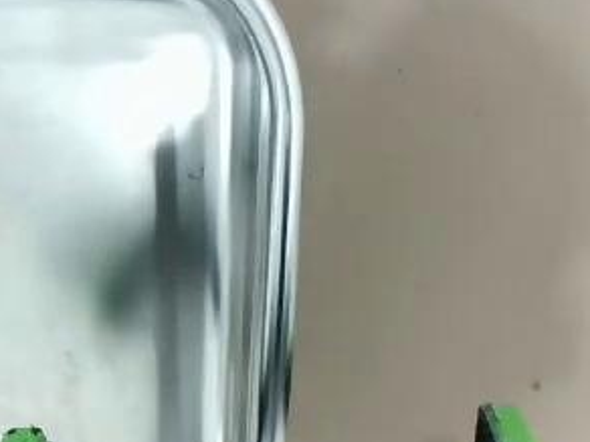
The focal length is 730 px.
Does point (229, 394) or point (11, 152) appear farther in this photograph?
point (229, 394)

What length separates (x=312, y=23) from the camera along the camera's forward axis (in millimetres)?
149

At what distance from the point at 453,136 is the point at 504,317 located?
0.155 feet

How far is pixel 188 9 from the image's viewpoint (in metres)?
0.146

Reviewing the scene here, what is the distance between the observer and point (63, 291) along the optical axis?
0.165m

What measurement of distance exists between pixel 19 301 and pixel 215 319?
0.154 ft

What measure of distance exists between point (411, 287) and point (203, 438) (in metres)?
0.064

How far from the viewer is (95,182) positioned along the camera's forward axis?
156 mm

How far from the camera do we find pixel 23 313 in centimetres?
16.6

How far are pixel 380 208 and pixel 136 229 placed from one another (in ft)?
0.178

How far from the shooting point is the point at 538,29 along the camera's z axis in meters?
0.151

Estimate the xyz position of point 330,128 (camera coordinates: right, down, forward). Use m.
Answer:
(0.008, -0.020, 0.157)

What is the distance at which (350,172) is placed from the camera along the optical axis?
6.30 inches

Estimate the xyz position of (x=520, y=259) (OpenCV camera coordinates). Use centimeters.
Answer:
(5.3, 0.9, 16.8)

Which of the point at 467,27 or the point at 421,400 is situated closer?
the point at 467,27

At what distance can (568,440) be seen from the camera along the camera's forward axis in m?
0.187

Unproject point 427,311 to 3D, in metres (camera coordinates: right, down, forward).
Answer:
(0.031, 0.021, 0.172)

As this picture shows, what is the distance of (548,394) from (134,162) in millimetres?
119

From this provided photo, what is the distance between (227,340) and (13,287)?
0.171 feet

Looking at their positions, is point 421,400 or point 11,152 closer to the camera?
point 11,152

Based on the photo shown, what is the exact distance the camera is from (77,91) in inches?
5.91
